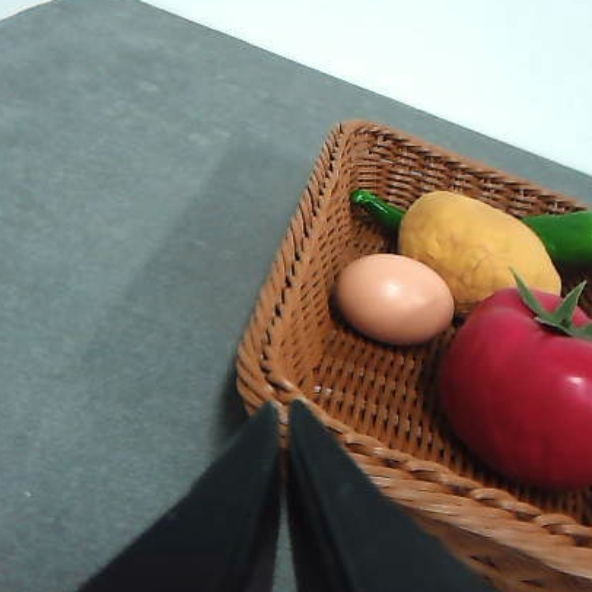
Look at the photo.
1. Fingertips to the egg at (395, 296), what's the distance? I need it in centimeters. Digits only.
19.8
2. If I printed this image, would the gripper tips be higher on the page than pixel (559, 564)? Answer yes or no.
yes
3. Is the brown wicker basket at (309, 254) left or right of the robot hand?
right
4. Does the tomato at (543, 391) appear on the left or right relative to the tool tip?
right
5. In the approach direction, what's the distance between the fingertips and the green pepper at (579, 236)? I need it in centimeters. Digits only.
26.7
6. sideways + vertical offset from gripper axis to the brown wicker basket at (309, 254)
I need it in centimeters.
right by 1.0, down by 2.6
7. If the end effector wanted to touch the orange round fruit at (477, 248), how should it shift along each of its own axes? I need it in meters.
right by 0.099, down by 0.043, forward by 0.219
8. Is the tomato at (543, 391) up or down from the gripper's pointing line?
down
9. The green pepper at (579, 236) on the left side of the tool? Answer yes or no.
no
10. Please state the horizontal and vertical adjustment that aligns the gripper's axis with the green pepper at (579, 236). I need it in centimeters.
right by 17.3, down by 5.3
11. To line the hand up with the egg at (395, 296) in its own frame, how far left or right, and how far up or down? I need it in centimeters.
right by 5.2, down by 5.4
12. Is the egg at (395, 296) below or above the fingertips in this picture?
above
